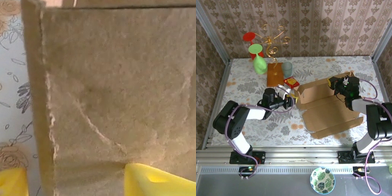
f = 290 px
**Quick one: depth of the spot at pixel <167, 162>? Tell me briefly.**
The spot at pixel <167, 162> sits about 10.5 centimetres away.

**What's the camera depth reading for the paper box @ <143, 66>? Tell me briefly.**
Around 7.1 centimetres.

**Next, the distance between the spot at pixel <67, 52> and the paper box @ <143, 66>. Tell me briefly.**
It's about 1.9 centimetres.

**Please report the distance between the lens and the spot at pixel <155, 67>. Tell me briefly.**
The depth is 7.2 centimetres.

